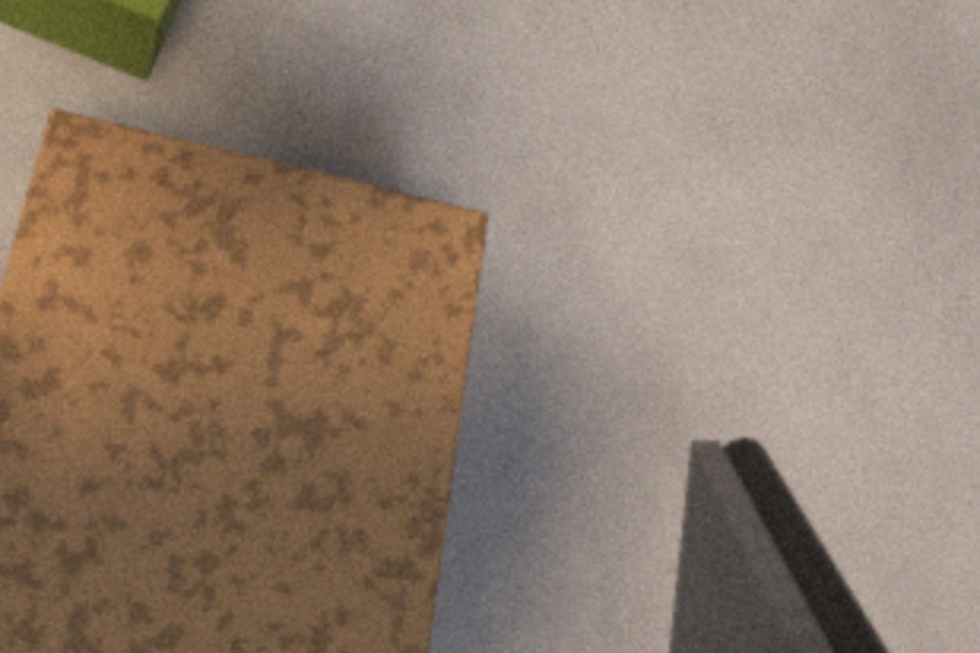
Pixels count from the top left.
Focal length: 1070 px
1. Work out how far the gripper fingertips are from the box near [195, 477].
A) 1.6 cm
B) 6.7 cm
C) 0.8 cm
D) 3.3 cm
B)
